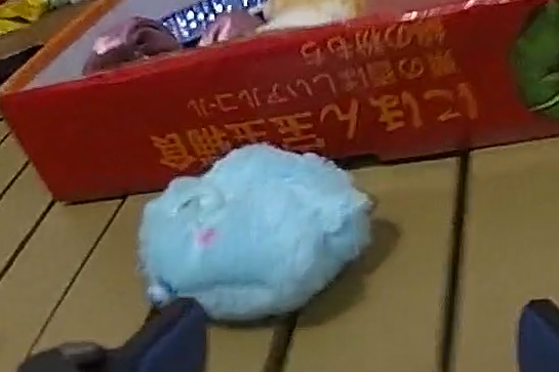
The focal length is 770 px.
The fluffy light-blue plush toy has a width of 8 cm.
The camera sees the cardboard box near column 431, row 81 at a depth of 29 cm.
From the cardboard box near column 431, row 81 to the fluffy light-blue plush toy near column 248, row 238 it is 9 cm.
